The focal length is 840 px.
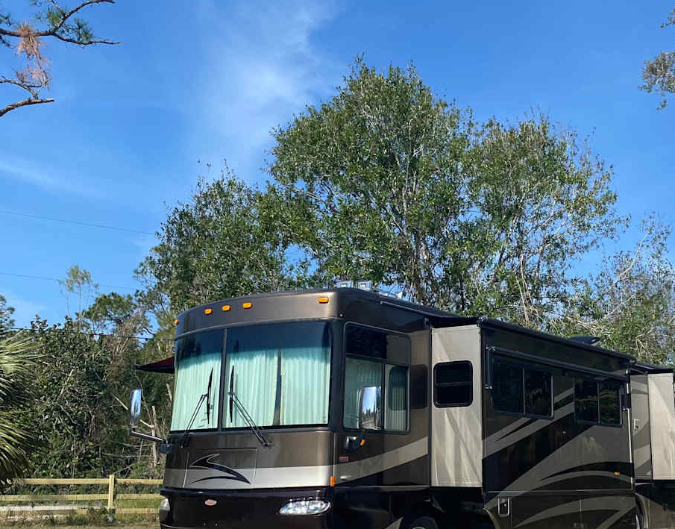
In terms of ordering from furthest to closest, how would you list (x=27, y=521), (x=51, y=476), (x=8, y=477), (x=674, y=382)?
(x=51, y=476)
(x=27, y=521)
(x=674, y=382)
(x=8, y=477)

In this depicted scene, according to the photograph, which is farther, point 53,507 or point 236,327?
point 53,507

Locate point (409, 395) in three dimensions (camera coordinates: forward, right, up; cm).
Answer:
(923, 79, -145)

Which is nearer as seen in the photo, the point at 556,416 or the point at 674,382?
the point at 556,416

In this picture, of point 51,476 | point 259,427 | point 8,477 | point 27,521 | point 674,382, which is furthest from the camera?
point 51,476

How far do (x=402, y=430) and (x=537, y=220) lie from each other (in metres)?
14.8

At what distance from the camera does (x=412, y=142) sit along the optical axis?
903 inches

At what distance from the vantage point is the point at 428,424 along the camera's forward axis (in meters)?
9.33

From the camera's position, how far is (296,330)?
8572mm

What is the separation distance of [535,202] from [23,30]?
549 inches

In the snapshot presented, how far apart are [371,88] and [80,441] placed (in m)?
15.9

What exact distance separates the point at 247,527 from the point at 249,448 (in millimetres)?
756

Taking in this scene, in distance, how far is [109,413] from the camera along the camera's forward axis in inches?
1312

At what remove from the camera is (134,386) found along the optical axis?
131ft

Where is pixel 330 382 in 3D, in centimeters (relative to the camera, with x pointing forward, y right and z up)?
(828, -7, -117)

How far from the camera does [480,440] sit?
9.14m

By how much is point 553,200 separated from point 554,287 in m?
2.47

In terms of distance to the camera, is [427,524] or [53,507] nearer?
[427,524]

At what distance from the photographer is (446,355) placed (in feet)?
31.1

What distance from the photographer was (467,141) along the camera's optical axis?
902 inches

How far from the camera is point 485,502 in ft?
29.8

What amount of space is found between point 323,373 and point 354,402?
46cm

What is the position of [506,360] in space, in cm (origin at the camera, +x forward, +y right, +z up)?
(978, 198, -112)
